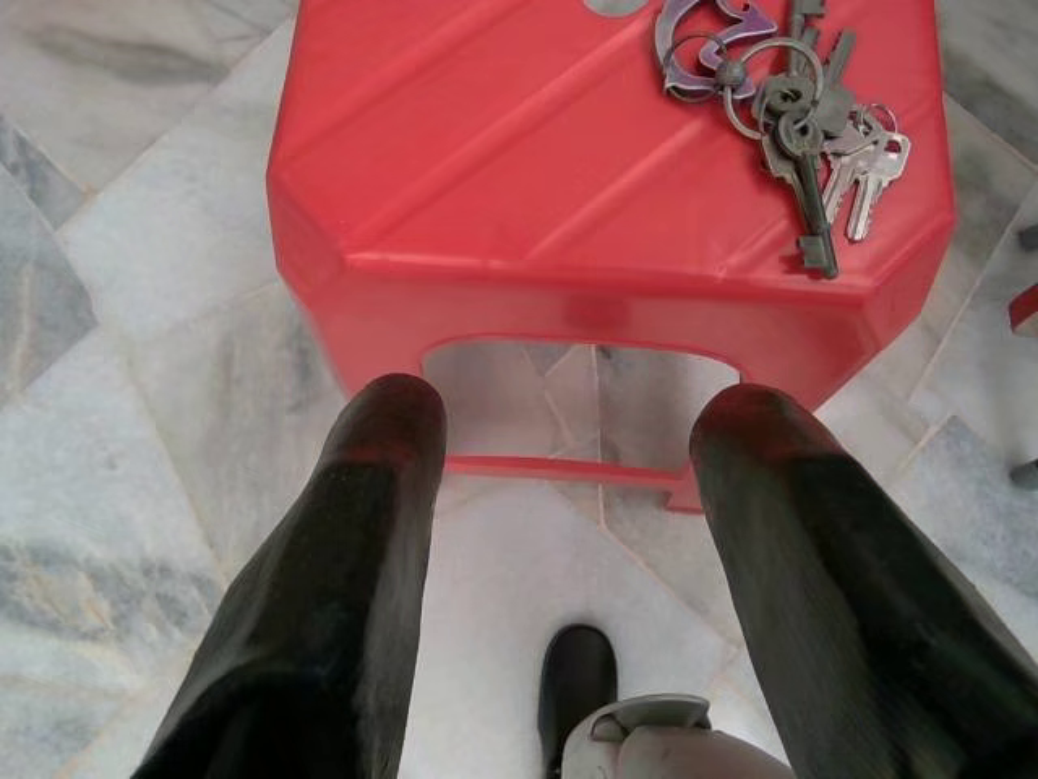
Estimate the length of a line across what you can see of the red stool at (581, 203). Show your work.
Physical size ≈ 24.6 cm
Edge pixels: (270, 203), (952, 203)
Size in pixels = 952 - 270 = 682 px
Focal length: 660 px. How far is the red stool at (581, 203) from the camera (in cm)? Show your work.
Distance from the camera = focal length * physical size / size in pixels = 660 * 24.6 / 682 = 23.8 cm
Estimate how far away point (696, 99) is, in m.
0.231
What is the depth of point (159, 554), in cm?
63.3
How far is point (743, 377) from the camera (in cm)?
27.1
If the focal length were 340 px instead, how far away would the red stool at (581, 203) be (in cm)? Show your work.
Distance from the camera = focal length * physical size / size in pixels = 340 * 24.6 / 682 = 12.3 cm
